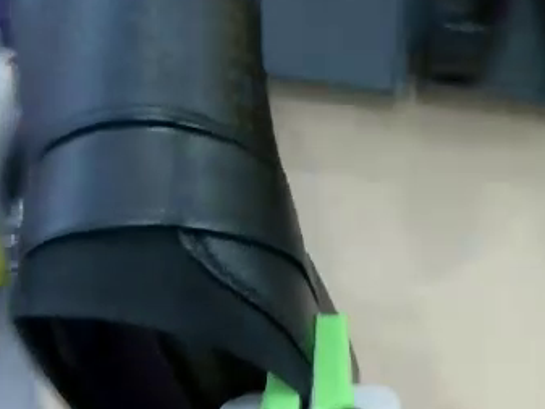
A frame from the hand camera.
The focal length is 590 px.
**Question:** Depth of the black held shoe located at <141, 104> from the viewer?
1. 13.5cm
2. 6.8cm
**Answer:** 1

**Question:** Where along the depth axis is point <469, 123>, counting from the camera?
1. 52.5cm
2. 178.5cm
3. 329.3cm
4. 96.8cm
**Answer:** 1

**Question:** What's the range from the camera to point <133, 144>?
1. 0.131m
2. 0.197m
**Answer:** 1

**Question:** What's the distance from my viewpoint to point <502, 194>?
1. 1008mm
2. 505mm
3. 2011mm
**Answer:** 2

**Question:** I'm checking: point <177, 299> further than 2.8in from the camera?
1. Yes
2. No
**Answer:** 1

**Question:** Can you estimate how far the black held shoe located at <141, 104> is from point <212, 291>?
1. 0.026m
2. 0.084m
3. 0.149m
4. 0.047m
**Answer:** 4

